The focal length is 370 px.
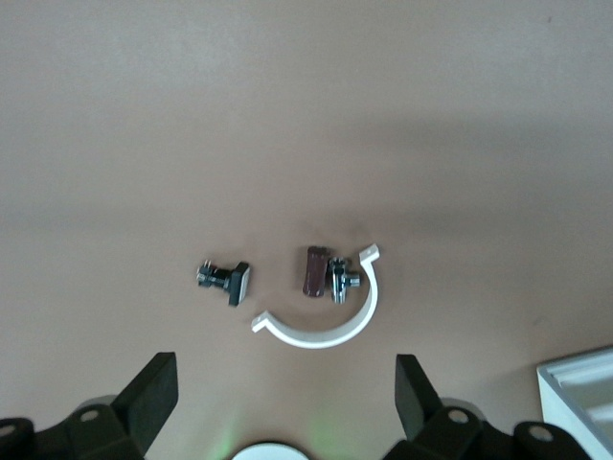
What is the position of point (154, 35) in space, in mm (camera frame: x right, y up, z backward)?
(-162, 208, -386)

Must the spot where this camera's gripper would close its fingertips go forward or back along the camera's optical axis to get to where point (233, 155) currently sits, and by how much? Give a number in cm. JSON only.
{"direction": "forward", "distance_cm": 26.8}

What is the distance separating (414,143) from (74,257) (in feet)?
1.48

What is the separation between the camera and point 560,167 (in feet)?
1.46

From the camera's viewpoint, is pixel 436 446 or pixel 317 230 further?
pixel 317 230

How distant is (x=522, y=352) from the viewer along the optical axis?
1.792 feet

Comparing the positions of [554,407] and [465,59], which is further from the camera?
[554,407]

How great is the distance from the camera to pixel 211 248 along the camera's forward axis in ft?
1.56

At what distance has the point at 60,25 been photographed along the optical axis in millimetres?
381

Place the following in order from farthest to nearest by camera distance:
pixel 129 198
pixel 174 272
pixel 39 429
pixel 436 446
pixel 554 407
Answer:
pixel 39 429 > pixel 554 407 > pixel 174 272 > pixel 129 198 > pixel 436 446

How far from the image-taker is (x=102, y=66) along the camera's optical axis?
396 millimetres

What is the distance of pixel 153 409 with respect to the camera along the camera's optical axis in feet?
0.42

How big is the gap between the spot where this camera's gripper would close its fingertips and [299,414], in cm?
47.4

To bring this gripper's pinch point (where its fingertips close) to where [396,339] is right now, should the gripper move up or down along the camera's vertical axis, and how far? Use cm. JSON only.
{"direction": "down", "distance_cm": 8.9}

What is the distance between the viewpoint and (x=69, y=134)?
0.42 metres

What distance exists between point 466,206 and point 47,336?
23.58 inches

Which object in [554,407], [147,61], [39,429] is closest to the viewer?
[147,61]

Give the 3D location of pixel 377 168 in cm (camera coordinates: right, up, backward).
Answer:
(8.1, 7.8, -44.0)

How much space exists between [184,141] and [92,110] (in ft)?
0.34

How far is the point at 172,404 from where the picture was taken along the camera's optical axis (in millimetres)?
147

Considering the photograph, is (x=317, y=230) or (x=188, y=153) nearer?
(x=188, y=153)

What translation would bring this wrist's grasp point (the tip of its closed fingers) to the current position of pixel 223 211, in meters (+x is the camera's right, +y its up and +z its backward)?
(-0.095, 0.090, -0.293)

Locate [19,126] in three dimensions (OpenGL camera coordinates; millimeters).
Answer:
(-328, 121, -417)

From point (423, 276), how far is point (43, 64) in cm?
50.8

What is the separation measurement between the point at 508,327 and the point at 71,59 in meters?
0.64

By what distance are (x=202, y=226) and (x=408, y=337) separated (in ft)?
1.07

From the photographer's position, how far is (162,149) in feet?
1.41
